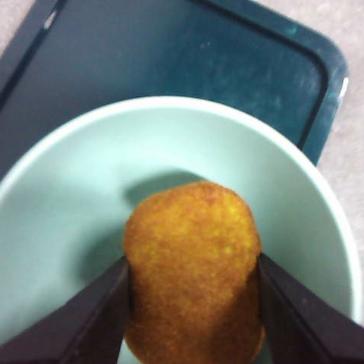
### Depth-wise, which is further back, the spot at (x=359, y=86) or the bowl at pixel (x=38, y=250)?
spot at (x=359, y=86)

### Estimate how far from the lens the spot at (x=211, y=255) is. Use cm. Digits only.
11.1

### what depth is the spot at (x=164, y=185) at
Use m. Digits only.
0.161

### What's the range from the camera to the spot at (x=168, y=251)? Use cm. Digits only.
11.3

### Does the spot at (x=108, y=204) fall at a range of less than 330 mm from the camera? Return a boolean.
true

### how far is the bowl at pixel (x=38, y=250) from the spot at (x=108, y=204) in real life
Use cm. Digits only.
3.7

